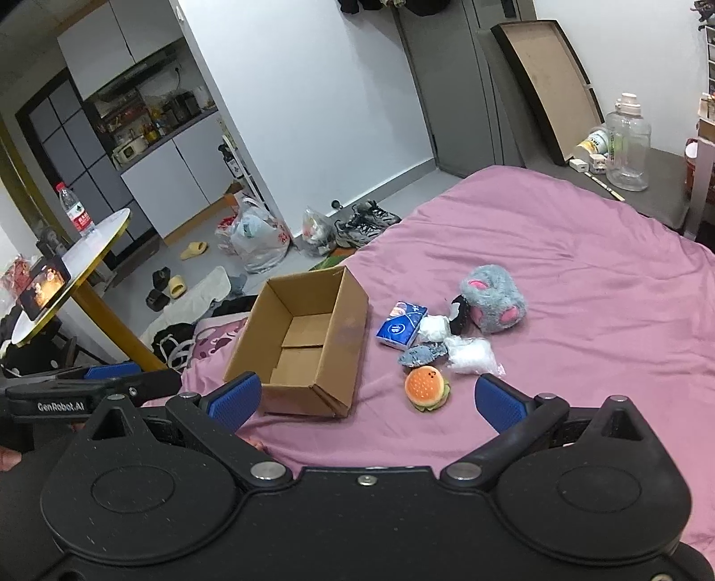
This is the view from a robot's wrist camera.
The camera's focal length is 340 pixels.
Question: Which side edge, left or right, could the grey furry plush at pixel [494, 305] reach with the shorter sideways trip?
Answer: right

Question: If you cut the photo in half but wanted to keep the grey furry plush at pixel [494, 305], which half would you throw away, right or left?
Answer: left

